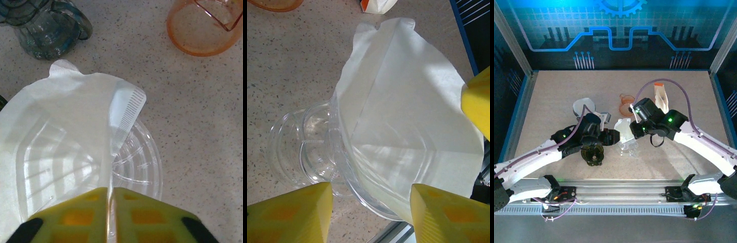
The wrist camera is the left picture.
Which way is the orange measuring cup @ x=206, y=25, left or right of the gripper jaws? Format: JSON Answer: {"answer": "right"}
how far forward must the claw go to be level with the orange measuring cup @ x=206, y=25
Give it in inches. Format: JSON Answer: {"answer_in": 10.3}
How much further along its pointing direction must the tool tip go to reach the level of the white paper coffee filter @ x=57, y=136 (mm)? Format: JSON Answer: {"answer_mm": 63}
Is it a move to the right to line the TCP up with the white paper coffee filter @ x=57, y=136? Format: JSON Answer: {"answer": false}
